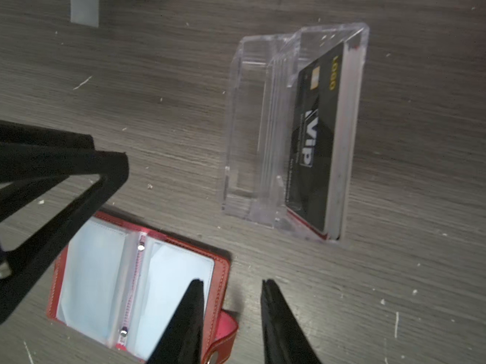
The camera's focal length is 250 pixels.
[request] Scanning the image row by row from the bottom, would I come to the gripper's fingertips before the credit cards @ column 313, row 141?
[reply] Yes
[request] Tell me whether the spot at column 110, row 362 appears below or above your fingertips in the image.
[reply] Below
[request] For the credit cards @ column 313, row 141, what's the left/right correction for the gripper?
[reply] Right: 45 millimeters
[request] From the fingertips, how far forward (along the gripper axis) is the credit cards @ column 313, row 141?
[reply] Around 61 millimeters
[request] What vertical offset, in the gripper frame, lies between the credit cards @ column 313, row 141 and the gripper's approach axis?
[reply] Up: 31 millimeters
